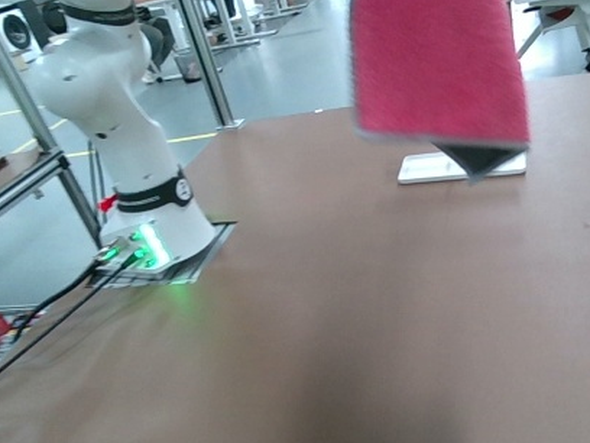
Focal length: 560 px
(1) I need the actual distance from point [287, 437] to point [366, 212], not the on-screen one. Report lengths in centimeters.
Solution: 49.5 centimetres.
(2) what is distance of point [55, 384] to the camera
Report lengths in centimeters.
Solution: 81.7 centimetres.
(3) Give me the range from the camera to point [366, 212]. Report lengths in centimeters.
Solution: 101.2 centimetres.
(4) Tell me the distance from the viewpoint to point [161, 216]. Report lengths in centimeters.
Solution: 97.6 centimetres.
